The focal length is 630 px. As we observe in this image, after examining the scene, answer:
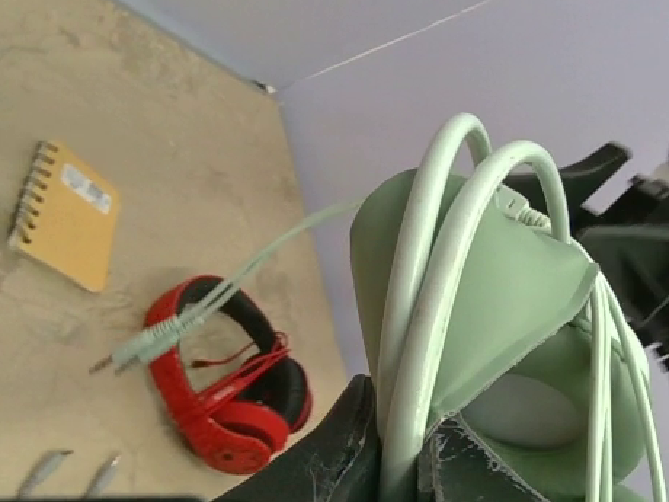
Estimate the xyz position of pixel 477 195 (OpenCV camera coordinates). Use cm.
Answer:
(2.8, -1.1, 12.1)

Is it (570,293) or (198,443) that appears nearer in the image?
(570,293)

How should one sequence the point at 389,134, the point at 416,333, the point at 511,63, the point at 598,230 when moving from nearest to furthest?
the point at 416,333
the point at 598,230
the point at 511,63
the point at 389,134

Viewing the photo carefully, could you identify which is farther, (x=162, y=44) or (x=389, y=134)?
(x=389, y=134)

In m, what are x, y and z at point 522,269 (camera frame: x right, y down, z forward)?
(0.040, 0.004, 0.127)

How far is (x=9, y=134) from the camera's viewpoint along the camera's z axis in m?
0.52

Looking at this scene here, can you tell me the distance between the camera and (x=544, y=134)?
0.84 meters

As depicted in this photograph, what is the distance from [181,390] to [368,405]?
1.480 ft

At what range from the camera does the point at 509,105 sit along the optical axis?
2.853 ft

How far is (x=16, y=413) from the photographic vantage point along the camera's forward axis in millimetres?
448

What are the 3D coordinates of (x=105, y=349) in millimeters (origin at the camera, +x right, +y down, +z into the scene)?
(-180, 80, 532)

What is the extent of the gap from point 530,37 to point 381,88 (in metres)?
0.23

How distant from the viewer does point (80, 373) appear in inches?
19.83

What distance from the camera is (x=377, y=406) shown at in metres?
0.10

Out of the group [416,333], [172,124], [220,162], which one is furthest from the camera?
[220,162]

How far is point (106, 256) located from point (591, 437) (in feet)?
1.51

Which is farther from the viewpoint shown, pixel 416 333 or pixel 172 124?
pixel 172 124

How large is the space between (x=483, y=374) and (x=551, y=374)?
0.09 metres

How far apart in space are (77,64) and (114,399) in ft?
1.01

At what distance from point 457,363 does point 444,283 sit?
0.63 inches

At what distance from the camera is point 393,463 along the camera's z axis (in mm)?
95

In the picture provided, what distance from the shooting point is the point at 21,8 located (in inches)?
22.87

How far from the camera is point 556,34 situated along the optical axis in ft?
2.79
